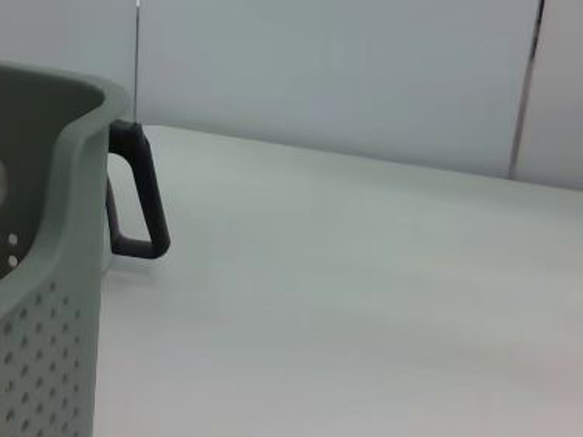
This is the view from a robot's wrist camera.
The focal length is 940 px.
Looking at this photo, what's the depth of pixel [284, 61] (cm)? roughly 93 cm
Straight-line distance, pixel [439, 151] to pixel [495, 68] (cm)? roughly 9 cm
In terms of depth, which comes first from the camera: pixel [327, 227] or pixel [106, 86]? pixel [106, 86]
Which of pixel [92, 293] and pixel [428, 223] is the camera farther from? pixel [428, 223]
What distance separates pixel [428, 223] from pixel [92, 293] (cm)? roughly 47 cm
Pixel [106, 86] and pixel [327, 227]: distance (cm)? roughly 41 cm
